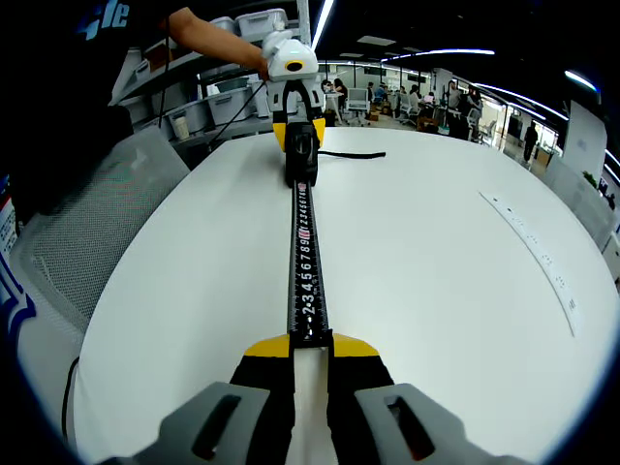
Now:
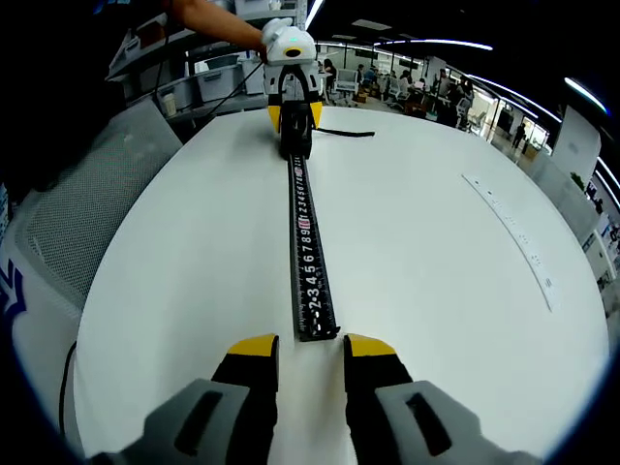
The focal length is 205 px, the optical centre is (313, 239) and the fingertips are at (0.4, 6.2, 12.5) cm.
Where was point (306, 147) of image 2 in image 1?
[312, 172]
